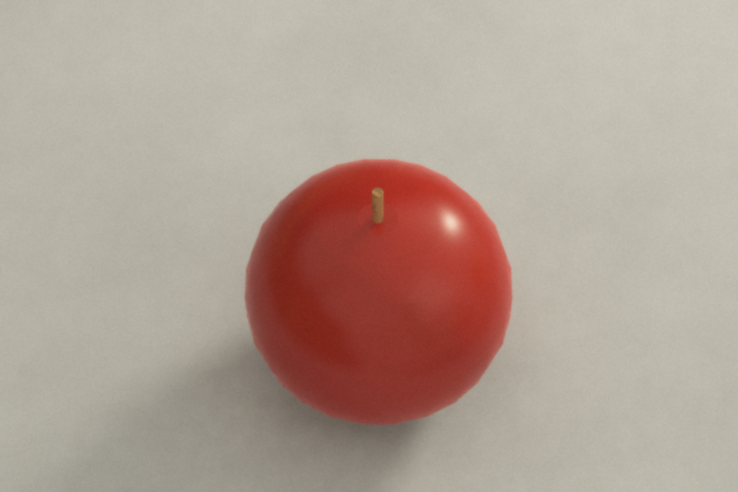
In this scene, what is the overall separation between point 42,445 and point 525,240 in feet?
0.452

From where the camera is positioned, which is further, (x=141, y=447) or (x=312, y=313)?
(x=141, y=447)

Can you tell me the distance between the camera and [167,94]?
510mm

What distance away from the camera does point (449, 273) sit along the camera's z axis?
0.406m

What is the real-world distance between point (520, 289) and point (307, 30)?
109 millimetres

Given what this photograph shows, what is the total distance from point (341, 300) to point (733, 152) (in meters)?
0.147

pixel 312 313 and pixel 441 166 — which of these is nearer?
pixel 312 313

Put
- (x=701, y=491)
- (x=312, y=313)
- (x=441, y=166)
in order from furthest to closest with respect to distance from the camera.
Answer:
(x=441, y=166) > (x=701, y=491) > (x=312, y=313)

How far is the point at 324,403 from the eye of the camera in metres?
0.419

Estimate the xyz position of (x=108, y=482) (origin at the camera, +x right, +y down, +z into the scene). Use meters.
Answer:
(-0.064, 0.058, 0.438)

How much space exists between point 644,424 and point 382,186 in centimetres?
9.3

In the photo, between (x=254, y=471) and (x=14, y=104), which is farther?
(x=14, y=104)

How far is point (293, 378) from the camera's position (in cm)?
41.8

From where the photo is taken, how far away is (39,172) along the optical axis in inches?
19.43

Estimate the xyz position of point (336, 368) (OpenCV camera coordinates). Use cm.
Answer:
(-0.7, 2.8, 40.8)

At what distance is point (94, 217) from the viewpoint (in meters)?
0.484

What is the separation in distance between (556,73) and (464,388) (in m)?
0.127

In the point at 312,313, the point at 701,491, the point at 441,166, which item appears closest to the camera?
the point at 312,313

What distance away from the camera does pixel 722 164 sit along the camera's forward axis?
1.618ft

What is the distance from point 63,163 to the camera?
1.625 feet

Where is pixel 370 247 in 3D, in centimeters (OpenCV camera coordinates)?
(0.0, 0.0, 40.5)

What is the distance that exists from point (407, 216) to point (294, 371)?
0.147 feet

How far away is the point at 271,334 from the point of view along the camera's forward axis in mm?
415
